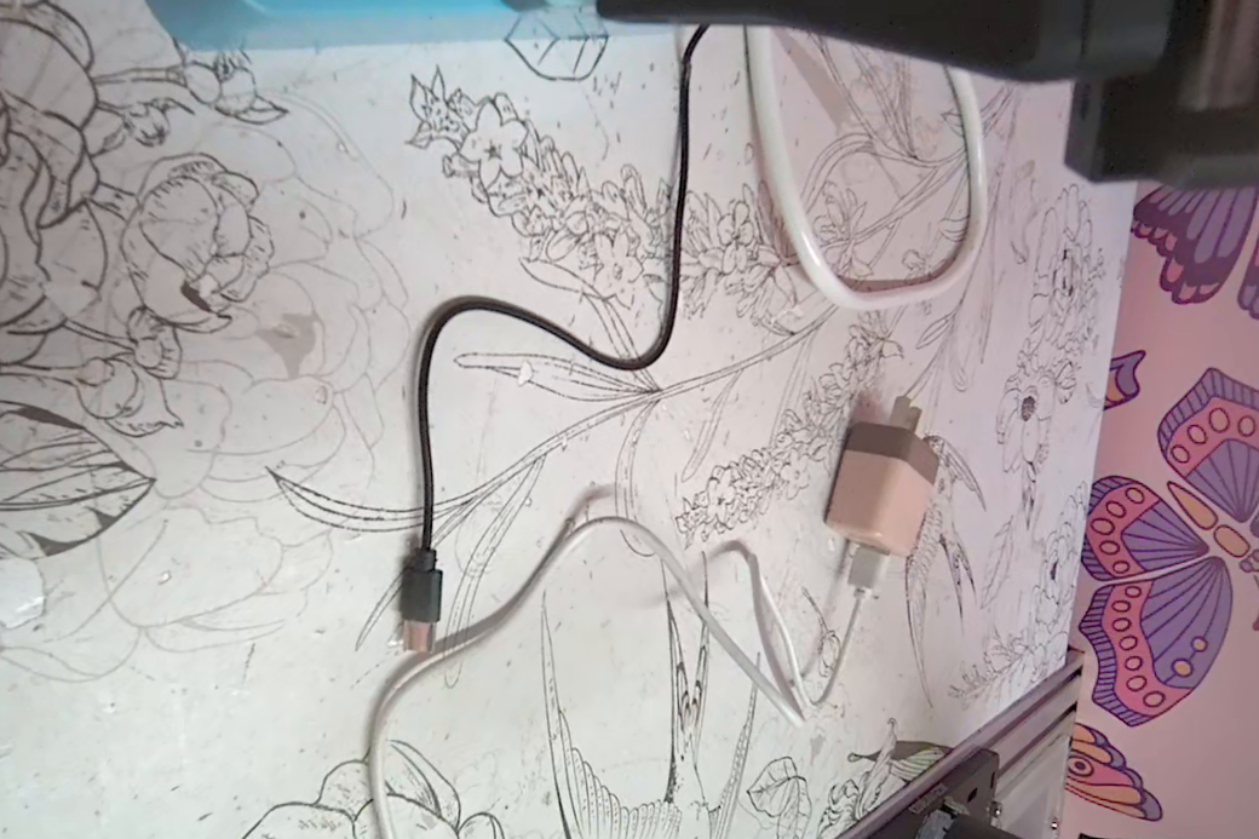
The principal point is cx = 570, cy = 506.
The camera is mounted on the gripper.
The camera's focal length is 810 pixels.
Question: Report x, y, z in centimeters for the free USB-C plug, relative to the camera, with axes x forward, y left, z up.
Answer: (20.5, 2.9, -2.2)

